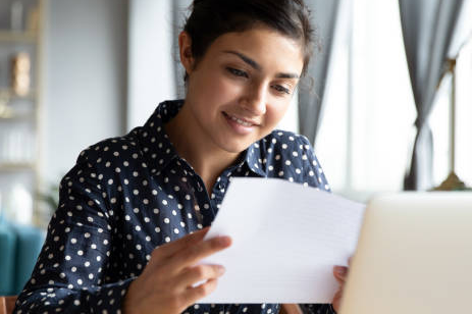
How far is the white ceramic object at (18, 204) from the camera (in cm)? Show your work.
Edges: (18, 183), (18, 224)
Actual size ≈ 31.4 cm
Size in the image = 224 - 183 = 41 px
Focal length ≈ 740 px
Depth = focal length · actual size / size in the image = 740 · 31.4 / 41 = 566.7 cm
